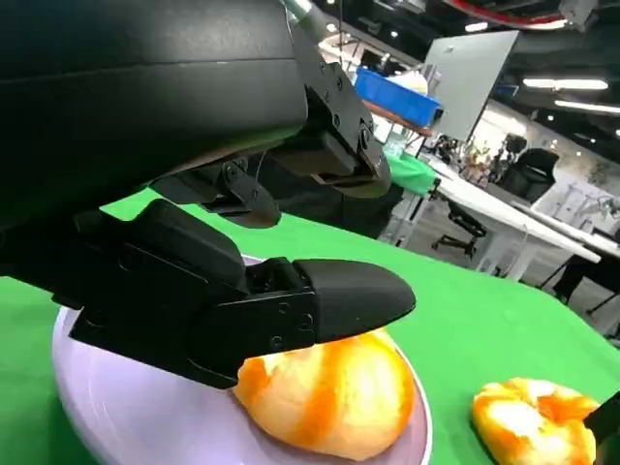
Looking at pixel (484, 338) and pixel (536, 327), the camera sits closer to pixel (484, 338).
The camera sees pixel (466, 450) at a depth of 23 centimeters.
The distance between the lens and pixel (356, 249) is 50 centimeters.
